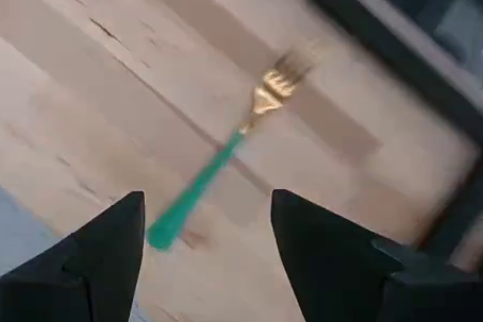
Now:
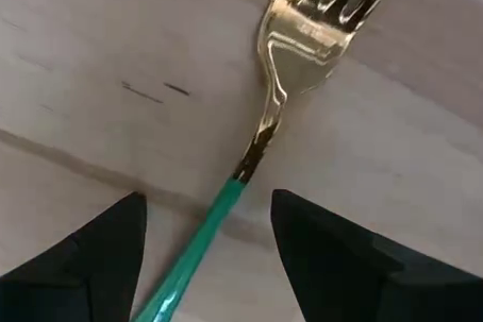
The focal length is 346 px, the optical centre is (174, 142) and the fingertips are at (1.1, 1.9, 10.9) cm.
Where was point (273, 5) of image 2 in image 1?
[263, 79]
